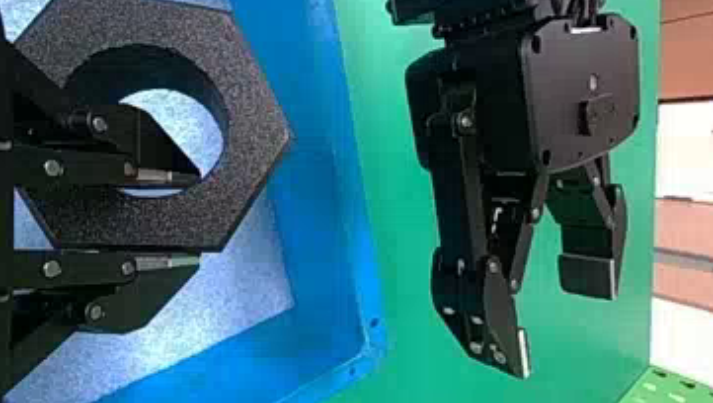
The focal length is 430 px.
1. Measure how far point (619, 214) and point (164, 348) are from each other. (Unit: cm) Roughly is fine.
~29 centimeters
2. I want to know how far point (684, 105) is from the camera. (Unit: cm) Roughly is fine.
Around 218 centimeters.
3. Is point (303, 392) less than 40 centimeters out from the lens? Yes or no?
yes
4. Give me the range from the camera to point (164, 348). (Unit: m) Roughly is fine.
0.30 meters, roughly.
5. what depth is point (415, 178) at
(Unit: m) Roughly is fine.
0.45 meters or so.
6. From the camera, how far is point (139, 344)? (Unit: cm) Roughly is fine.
Close to 29 centimeters.
